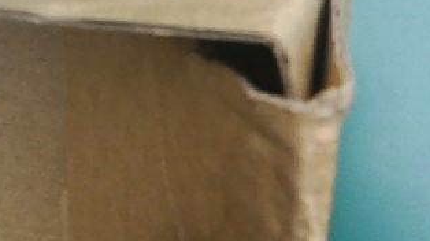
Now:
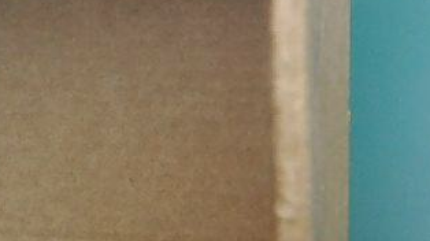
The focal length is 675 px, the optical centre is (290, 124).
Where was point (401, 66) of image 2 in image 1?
out of view
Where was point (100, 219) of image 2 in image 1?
out of view
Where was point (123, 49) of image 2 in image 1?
out of view
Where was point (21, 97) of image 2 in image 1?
out of view
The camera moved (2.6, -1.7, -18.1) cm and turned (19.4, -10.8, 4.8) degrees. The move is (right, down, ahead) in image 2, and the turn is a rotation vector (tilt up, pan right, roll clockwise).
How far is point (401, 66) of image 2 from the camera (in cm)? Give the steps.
Same point in image 1: out of view, so can't triangulate
Estimated depth: about 46.4 cm
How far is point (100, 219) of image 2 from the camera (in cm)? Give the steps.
Same point in image 1: out of view, so can't triangulate
Estimated depth: about 16.4 cm
